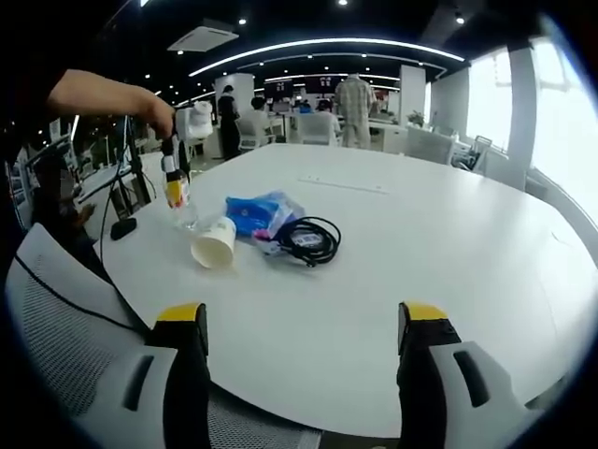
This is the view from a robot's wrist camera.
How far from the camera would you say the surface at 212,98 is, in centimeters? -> approx. 482.7 cm
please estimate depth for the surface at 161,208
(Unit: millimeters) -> approx. 511 mm
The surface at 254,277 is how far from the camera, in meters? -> approx. 0.292 m
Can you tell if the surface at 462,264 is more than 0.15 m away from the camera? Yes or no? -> yes
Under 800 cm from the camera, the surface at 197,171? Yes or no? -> yes
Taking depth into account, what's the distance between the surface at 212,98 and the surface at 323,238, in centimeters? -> approx. 652.8 cm
